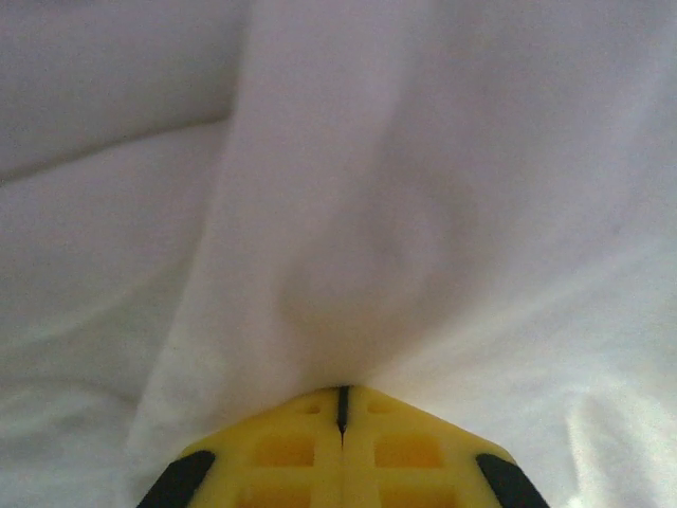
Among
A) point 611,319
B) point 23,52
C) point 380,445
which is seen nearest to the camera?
point 23,52

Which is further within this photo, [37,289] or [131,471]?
[131,471]

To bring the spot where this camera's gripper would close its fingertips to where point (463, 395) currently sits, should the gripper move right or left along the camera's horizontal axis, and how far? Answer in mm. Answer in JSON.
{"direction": "right", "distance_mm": 29}

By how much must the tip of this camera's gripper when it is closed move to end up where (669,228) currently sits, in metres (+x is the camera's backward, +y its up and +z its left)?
(-0.002, 0.036, -0.077)

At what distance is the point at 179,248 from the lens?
2.70 inches

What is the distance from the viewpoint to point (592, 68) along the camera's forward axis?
0.231 ft

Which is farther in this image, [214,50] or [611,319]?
[611,319]

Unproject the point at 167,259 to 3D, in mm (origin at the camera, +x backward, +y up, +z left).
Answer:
(-69, -1, 28)

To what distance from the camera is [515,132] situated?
2.87 inches

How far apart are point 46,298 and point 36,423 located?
1.13 inches

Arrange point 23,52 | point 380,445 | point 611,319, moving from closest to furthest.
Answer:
point 23,52 < point 380,445 < point 611,319

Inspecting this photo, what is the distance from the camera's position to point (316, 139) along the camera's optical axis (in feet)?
0.216

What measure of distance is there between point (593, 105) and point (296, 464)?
82 mm

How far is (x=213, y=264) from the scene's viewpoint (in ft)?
0.235

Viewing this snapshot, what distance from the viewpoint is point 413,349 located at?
0.287 feet

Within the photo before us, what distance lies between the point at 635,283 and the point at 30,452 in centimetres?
13.6

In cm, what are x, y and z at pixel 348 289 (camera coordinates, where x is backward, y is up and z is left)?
(-7.8, -0.7, -0.2)

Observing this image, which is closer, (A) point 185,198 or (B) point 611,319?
(A) point 185,198

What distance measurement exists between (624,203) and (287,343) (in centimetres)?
7.8

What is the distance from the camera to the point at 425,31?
6.1cm

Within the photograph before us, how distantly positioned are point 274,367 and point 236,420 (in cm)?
1.5

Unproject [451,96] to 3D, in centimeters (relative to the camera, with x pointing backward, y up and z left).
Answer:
(-6.7, 2.5, -1.8)

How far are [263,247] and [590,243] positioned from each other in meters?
0.072

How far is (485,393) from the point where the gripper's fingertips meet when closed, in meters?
0.036

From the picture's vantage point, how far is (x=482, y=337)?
0.297 ft

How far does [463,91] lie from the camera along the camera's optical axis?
2.64 inches
